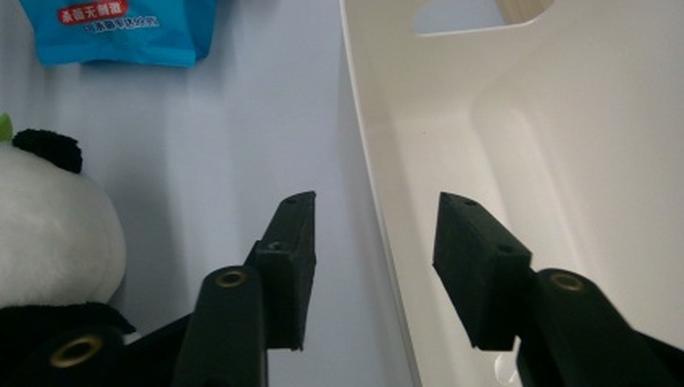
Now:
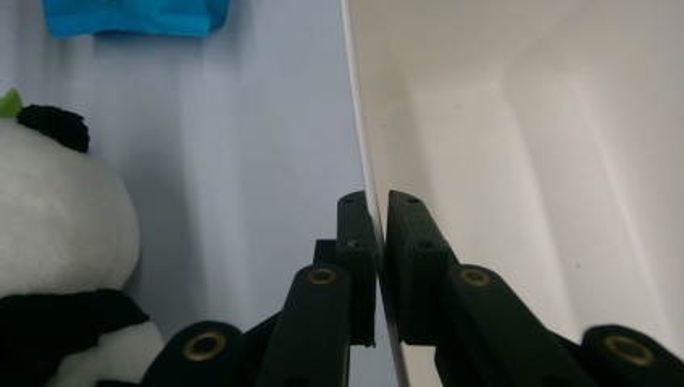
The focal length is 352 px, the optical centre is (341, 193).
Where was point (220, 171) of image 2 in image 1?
[203, 190]
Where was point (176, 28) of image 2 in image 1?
[163, 58]
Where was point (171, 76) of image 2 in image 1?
[157, 102]
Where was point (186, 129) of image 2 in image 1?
[170, 151]
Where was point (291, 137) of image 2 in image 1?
[270, 159]
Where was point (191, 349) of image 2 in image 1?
on the gripper
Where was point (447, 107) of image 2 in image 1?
[411, 131]
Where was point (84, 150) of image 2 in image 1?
[78, 171]
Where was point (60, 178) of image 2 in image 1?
[57, 197]
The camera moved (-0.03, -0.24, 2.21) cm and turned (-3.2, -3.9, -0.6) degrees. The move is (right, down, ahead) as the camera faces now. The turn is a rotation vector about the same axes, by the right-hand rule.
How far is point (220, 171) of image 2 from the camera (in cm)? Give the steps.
Same point in image 1: (203, 190)
Lens distortion: small
With the camera's turn undone = (203, 190) rotated by (3.2, 3.9, 0.6) degrees = (230, 169)
Shift in x = 230 - 220 = 10 px
Pixels from centre = 230 - 341 = -111 px
Depth = (focal length × move right - pixels from centre × move ahead) / shift = (352 × (-0.03) - (-111) × 2.21) / 10 = (-10.56 - (-245.31)) / 10 = 234.75 / 10 = 23.5 cm
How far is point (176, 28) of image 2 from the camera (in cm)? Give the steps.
Same point in image 1: (163, 58)
Lens distortion: small
With the camera's turn undone = (163, 58) rotated by (3.2, 3.9, 0.6) degrees = (190, 38)
Shift in x = 190 - 176 = 14 px
Pixels from centre = 190 - 341 = -151 px
Depth = (focal length × move right - pixels from centre × move ahead) / shift = (352 × (-0.03) - (-151) × 2.21) / 14 = (-10.56 - (-333.71)) / 14 = 323.15 / 14 = 23.1 cm
